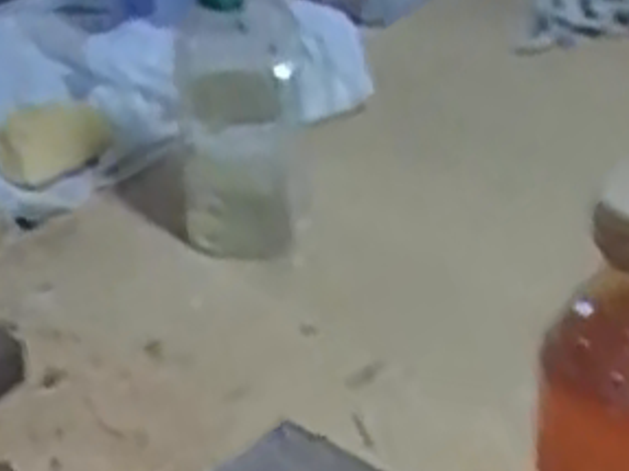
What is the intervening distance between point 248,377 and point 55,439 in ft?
0.321

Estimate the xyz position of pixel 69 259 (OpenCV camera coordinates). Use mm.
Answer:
(-136, 13, 751)

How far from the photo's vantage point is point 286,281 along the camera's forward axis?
2.335 ft

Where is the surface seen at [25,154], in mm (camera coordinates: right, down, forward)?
(-174, -49, 812)

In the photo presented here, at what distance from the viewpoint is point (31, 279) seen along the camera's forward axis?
0.728m

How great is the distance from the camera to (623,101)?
844mm

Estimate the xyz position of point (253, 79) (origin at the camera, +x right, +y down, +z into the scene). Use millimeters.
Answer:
(-33, -84, 741)

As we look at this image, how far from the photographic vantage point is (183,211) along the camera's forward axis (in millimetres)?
760

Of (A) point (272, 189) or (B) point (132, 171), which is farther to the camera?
(B) point (132, 171)

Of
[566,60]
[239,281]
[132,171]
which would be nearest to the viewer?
[239,281]

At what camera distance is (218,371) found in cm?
67.0

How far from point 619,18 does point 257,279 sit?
0.353m

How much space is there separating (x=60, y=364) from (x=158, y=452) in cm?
7.4

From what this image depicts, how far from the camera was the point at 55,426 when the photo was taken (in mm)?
643

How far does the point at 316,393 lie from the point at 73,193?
25.6cm

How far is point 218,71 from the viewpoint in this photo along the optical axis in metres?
0.729

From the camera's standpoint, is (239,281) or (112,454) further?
(239,281)

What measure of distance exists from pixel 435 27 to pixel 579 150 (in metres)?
0.237

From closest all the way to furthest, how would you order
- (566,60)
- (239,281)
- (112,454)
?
(112,454) < (239,281) < (566,60)

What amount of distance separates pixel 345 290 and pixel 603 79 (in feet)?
0.905

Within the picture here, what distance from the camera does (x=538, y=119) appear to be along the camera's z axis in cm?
81.6

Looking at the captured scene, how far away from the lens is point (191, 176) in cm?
75.6

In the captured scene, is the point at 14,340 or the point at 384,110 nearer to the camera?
the point at 14,340
